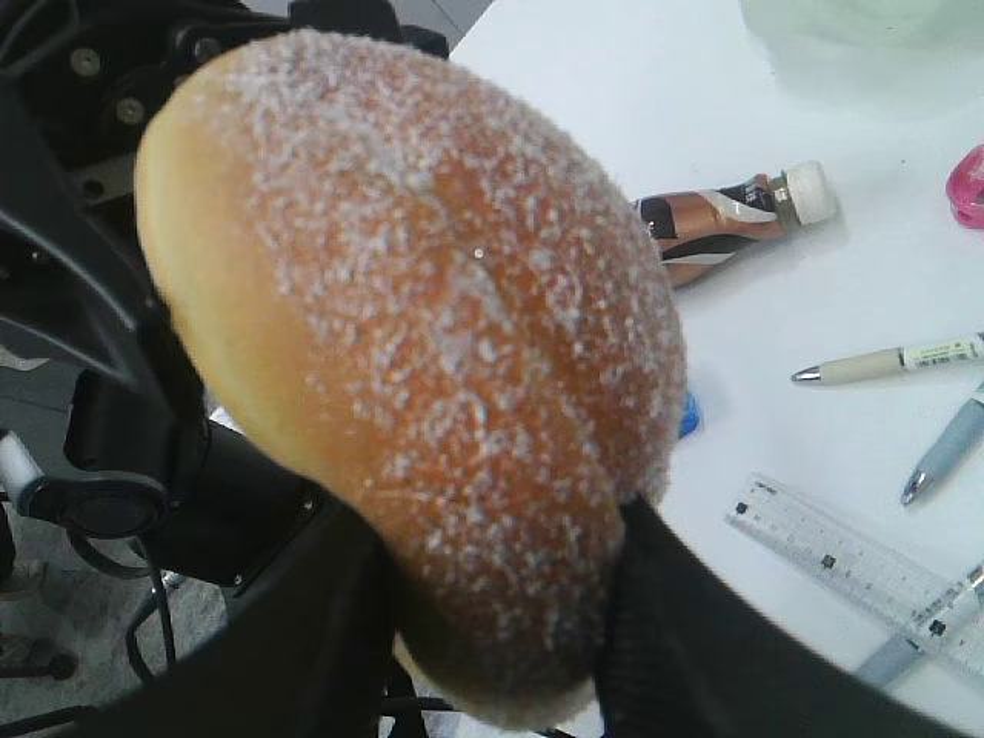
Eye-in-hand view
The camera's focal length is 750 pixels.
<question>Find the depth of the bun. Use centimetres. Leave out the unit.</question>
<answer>8.2</answer>
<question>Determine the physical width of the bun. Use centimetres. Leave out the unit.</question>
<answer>7.9</answer>
